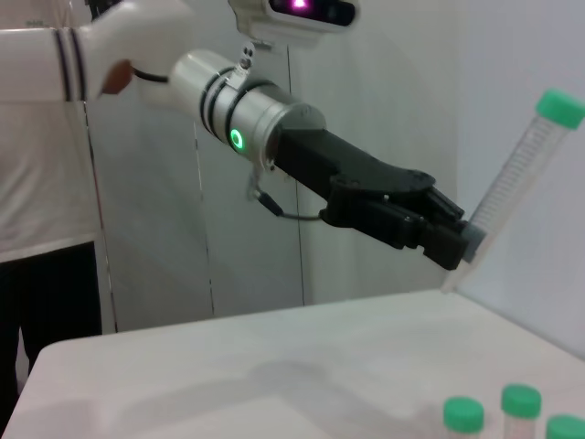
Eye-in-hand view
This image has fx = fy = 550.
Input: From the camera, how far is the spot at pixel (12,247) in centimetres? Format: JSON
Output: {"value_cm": 89.4}
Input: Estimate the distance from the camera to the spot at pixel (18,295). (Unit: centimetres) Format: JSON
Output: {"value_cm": 95.4}
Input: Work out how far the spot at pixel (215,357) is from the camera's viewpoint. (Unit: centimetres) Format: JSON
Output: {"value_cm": 60.7}
